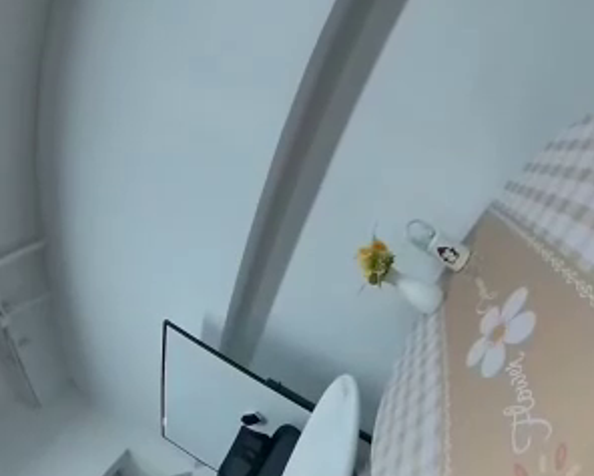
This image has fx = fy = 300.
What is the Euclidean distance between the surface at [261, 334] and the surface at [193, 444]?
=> Approx. 3.1 feet
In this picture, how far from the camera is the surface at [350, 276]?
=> Approx. 3.8 feet
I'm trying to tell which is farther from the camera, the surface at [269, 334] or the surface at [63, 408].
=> The surface at [63, 408]
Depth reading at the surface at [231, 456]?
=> Approx. 3.4 feet
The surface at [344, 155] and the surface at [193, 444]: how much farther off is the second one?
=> Approx. 1.6 feet
